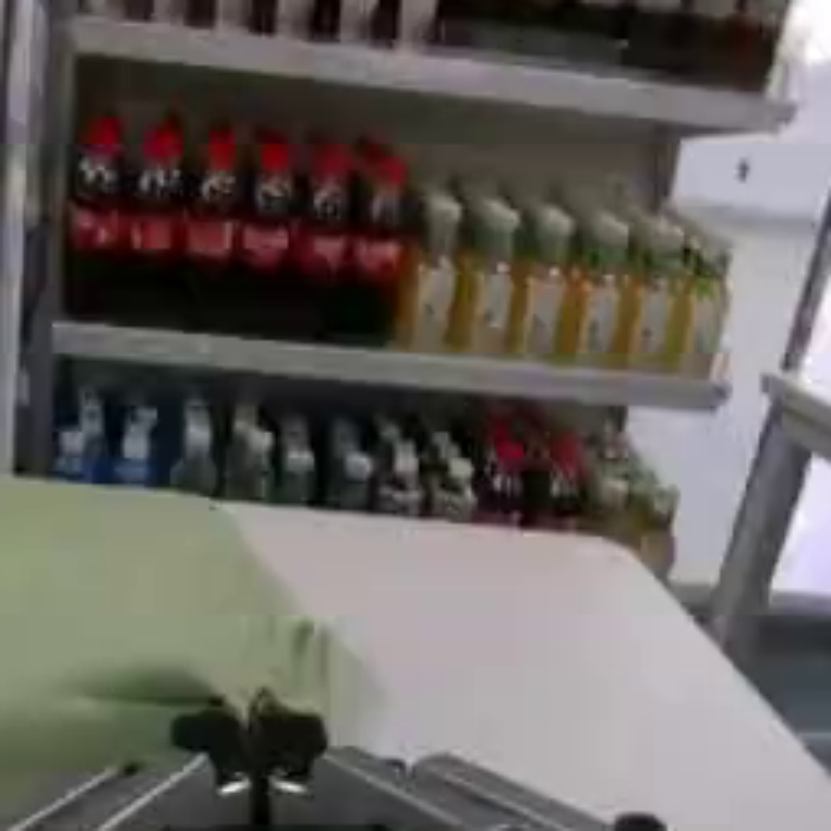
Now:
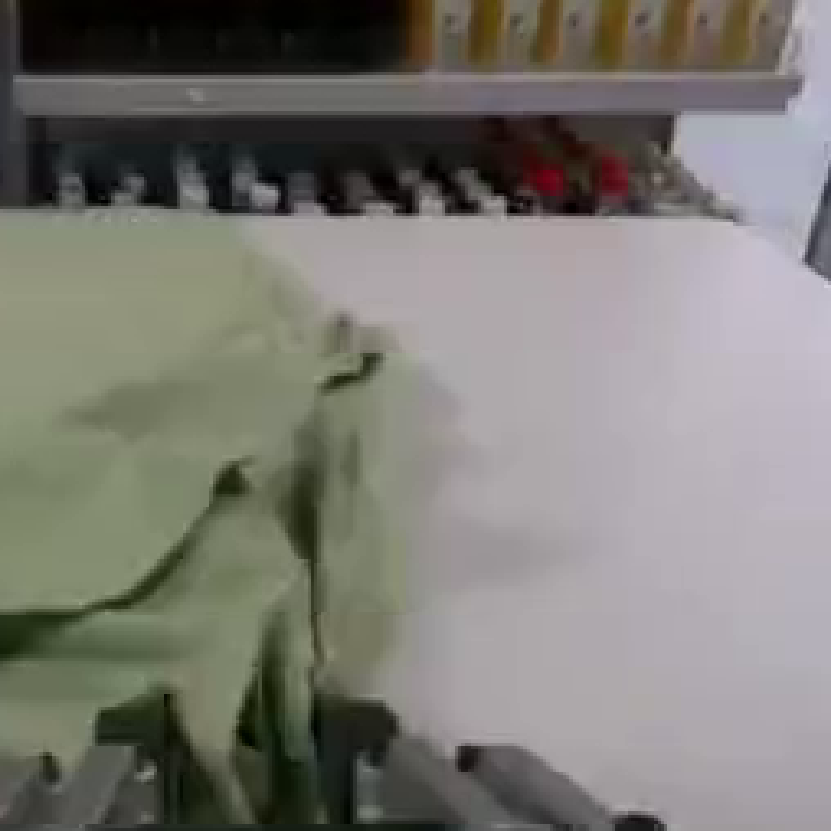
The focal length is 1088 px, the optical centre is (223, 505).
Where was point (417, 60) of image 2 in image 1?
[401, 341]
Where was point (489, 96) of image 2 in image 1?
[462, 376]
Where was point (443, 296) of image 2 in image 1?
[383, 593]
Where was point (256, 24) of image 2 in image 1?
[267, 299]
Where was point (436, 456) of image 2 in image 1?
[357, 730]
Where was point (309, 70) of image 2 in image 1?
[308, 341]
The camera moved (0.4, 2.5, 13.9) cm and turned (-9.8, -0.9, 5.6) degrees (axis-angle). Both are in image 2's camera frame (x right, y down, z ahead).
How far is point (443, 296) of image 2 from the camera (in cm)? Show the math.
In image 1: (383, 593)
Lens distortion: small
Without the rotation = (383, 593) rotated by (9.8, 0.9, -5.6) degrees = (400, 390)
Disparity in y = 390 - 296 = 94 px
Pixels from centre = 390 - 505 = -115 px
Depth = (focal length * move down - pixels from centre * move ahead) / disparity = (1088 * 2.5 - (-115) * 13.9) / 94 = (2720 - (-1598.5)) / 94 = 4318.5 / 94 = 45.9 cm
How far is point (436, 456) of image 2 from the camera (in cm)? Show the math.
In image 1: (357, 730)
Lens distortion: small
Without the rotation = (357, 730) rotated by (9.8, 0.9, -5.6) degrees = (384, 527)
Disparity in y = 527 - 456 = 71 px
Pixels from centre = 527 - 505 = 22 px
Depth = (focal length * move down - pixels from centre * move ahead) / disparity = (1088 * 2.5 - 22 * 13.9) / 71 = (2720 - 305.8) / 71 = 2414.2 / 71 = 34.0 cm
